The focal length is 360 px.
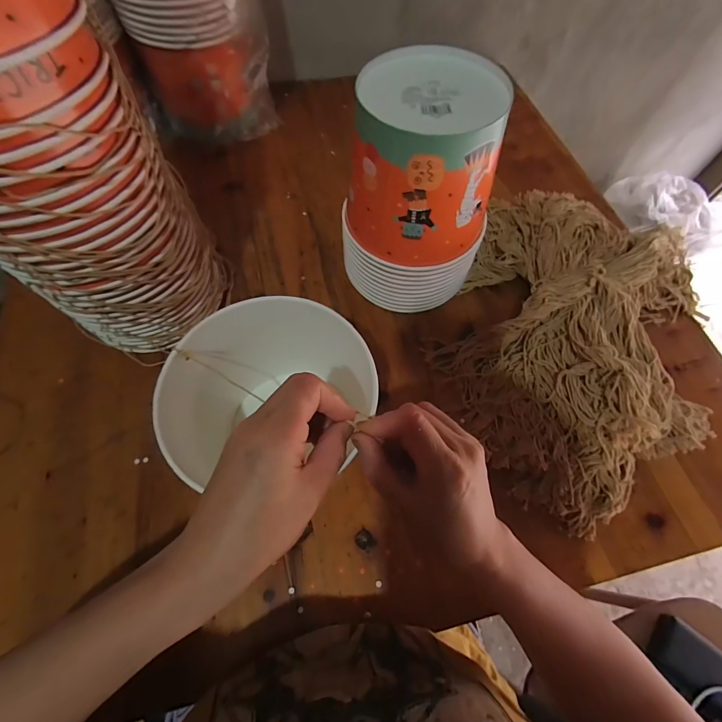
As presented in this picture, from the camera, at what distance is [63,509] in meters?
0.359

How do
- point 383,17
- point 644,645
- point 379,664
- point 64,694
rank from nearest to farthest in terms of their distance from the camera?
point 64,694 → point 379,664 → point 644,645 → point 383,17

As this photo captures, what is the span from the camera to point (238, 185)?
56.3 centimetres

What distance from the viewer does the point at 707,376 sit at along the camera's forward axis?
1.403 feet

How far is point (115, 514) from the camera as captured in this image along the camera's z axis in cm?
35.7

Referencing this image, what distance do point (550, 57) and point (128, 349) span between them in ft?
3.174

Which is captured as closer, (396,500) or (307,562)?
(396,500)

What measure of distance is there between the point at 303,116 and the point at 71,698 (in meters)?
0.742

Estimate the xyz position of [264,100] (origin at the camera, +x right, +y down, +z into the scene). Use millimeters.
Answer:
(-164, -445, 617)

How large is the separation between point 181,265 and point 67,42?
0.579 ft

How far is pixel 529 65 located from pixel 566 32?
7.7 centimetres

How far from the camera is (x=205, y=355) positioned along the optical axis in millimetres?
314

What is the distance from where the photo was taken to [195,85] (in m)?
0.512

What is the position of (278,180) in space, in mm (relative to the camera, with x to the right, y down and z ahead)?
(-129, -283, 567)

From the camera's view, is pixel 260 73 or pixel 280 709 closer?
pixel 280 709

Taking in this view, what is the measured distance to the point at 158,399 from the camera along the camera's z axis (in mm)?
269

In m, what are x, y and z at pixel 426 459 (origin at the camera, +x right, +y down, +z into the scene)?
(0.040, 0.060, 0.220)

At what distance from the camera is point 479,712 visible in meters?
0.209

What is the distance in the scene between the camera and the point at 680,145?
3.339ft

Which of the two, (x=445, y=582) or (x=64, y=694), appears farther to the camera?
(x=445, y=582)

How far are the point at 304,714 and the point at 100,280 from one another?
0.358 meters

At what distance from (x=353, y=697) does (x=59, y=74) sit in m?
0.429

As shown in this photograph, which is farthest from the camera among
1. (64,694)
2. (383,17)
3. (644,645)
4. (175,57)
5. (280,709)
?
(383,17)
